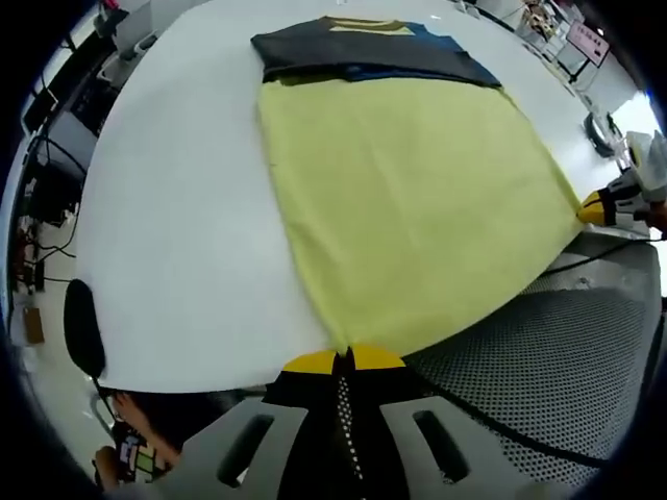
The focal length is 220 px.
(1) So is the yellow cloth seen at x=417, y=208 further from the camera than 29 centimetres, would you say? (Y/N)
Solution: N
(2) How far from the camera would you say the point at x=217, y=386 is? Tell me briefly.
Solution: Maybe 11.4 centimetres.
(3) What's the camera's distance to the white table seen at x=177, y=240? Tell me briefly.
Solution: Depth: 13.0 centimetres.
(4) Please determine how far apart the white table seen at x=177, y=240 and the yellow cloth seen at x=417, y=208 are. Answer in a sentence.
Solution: I'd say 17.5 centimetres.
